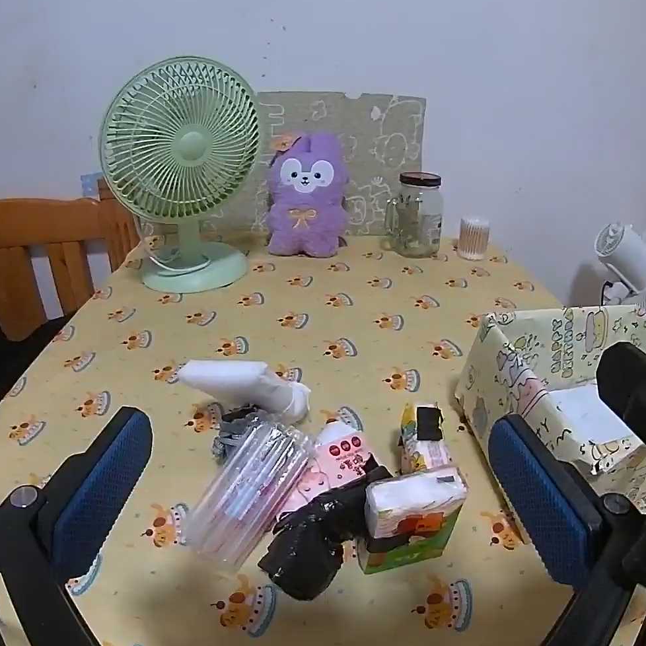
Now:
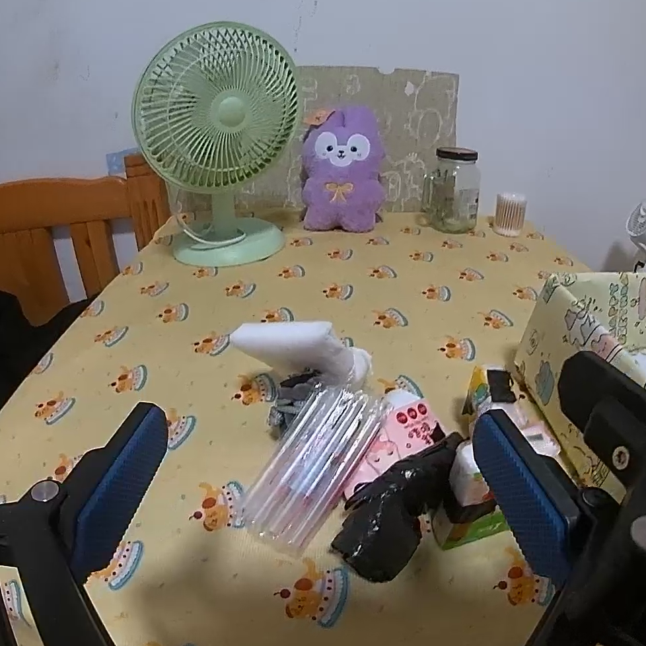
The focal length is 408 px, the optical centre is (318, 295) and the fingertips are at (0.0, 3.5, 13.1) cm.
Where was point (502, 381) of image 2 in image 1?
[430, 419]
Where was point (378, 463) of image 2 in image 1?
[308, 492]
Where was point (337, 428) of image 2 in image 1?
[267, 461]
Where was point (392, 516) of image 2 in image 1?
[309, 543]
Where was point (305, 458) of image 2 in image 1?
[238, 487]
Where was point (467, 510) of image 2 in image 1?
[379, 542]
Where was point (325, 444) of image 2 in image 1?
[256, 475]
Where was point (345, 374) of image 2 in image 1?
[280, 410]
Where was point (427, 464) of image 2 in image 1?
[347, 497]
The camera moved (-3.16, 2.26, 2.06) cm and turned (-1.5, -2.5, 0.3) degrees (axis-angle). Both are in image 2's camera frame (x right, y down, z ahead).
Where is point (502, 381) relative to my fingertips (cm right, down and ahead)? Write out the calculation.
In image 1: (430, 419)
Lens distortion: too large to triangulate
Estimated depth ≈ 25.3 cm
Right of the camera ≈ 12.5 cm
Down from the camera ≈ 5.9 cm
From the fingertips = (right, down, depth) - fingertips = (12.5, 5.9, 25.3) - (0.0, 3.5, 13.1) = (12.5, 2.4, 12.2) cm
Between the fingers? no
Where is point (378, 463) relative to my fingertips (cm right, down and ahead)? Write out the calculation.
In image 1: (308, 492)
Lens distortion: too large to triangulate
Estimated depth ≈ 23.7 cm
Right of the camera ≈ 3.7 cm
Down from the camera ≈ 10.5 cm
From the fingertips = (right, down, depth) - fingertips = (3.7, 10.5, 23.7) - (0.0, 3.5, 13.1) = (3.7, 7.0, 10.6) cm
Between the fingers? no
